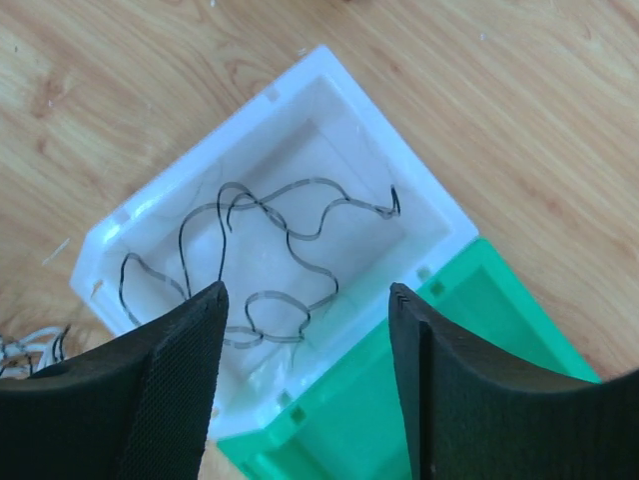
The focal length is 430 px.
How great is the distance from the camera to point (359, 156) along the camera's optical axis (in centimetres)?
24.8

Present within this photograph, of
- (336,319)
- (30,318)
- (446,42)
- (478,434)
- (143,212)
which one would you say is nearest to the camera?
(478,434)

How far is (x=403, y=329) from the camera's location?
0.118 meters

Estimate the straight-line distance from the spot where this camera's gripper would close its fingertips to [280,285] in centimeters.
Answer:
13.0

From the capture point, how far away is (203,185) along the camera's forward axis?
0.224m

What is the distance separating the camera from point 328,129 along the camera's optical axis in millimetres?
258

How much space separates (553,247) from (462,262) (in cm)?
12.8

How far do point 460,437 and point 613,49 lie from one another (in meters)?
0.342

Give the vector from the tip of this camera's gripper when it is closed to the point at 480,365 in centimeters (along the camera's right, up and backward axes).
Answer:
(3.3, -0.4, 7.2)

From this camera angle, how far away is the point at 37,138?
26.5 cm

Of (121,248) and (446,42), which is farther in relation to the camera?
(446,42)

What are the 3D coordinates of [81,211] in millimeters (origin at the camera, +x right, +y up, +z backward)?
(-148, 18, -267)

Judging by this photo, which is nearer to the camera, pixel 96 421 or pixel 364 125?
pixel 96 421

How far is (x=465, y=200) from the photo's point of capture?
0.953 feet

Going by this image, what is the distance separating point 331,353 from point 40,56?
0.827 ft

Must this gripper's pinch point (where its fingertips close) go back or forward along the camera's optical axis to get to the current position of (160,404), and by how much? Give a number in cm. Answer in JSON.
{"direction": "back", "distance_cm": 6.2}

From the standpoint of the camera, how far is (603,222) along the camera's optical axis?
0.983 feet

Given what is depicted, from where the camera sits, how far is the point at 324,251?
280 millimetres

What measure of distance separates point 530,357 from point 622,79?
0.700 ft

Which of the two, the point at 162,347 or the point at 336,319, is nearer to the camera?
the point at 162,347

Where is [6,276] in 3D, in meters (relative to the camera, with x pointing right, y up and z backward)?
(-0.191, -0.022, -0.263)

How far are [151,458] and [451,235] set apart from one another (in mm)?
165

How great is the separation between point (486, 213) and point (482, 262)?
9.5 cm

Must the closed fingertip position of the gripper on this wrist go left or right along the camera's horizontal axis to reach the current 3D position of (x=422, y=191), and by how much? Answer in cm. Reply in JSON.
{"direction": "right", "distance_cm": 5.4}

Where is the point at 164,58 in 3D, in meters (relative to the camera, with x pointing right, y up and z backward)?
(-0.098, 0.115, -0.272)

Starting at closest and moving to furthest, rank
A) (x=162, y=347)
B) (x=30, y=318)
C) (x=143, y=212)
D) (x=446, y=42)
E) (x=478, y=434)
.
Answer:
(x=478, y=434)
(x=162, y=347)
(x=143, y=212)
(x=30, y=318)
(x=446, y=42)

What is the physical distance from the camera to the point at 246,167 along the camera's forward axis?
0.260 m
